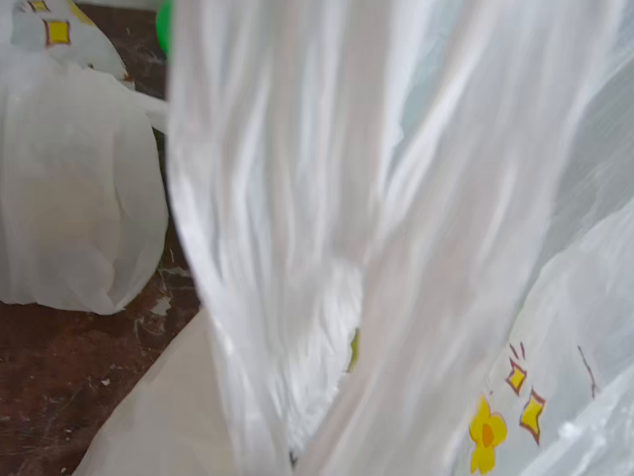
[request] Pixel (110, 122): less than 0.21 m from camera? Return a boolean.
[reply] False
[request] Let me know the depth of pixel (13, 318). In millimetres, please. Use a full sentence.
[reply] The z-distance from the camera to pixel (13, 318) is 308 mm.
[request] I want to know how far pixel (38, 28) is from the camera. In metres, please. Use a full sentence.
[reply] Along the camera's viewing axis, pixel (38, 28) is 0.282 m out.
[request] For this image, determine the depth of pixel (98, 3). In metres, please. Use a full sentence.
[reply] From where the picture was taken, pixel (98, 3) is about 0.511 m away.
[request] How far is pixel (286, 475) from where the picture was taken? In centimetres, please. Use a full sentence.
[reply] The z-distance from the camera to pixel (286, 475) is 6.9 cm.
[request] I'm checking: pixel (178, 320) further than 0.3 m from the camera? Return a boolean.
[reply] True
